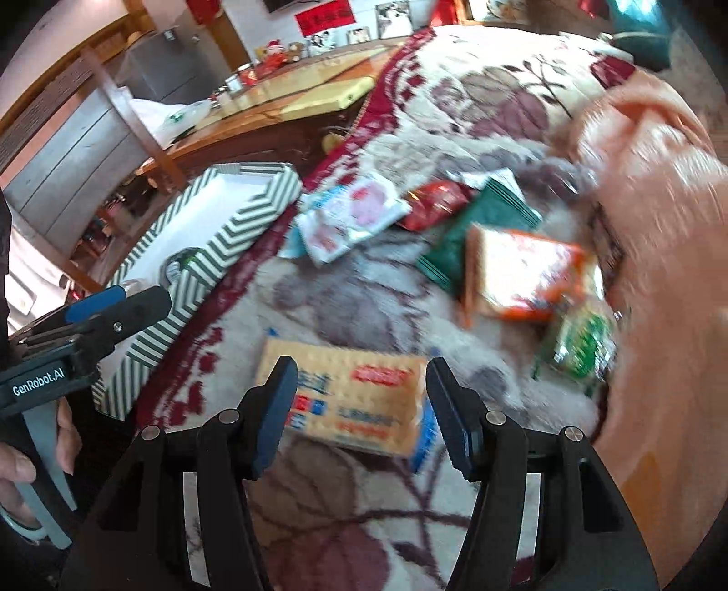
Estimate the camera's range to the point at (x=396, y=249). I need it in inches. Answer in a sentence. The point at (x=396, y=249) appears at a camera distance of 8.5 in.
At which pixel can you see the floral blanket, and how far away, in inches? (x=364, y=291), 7.8 in
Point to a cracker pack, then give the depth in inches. (x=350, y=400), 5.7 in
